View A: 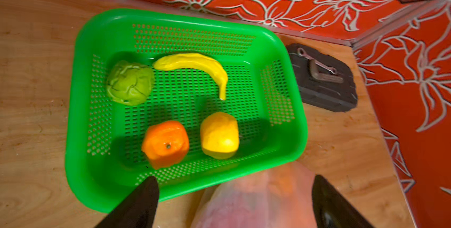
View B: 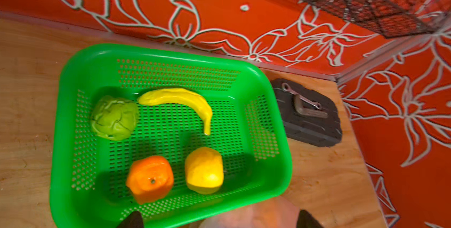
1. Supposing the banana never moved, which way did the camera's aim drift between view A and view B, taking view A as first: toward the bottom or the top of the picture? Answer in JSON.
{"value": "the top"}
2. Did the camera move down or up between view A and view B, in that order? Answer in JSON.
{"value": "up"}
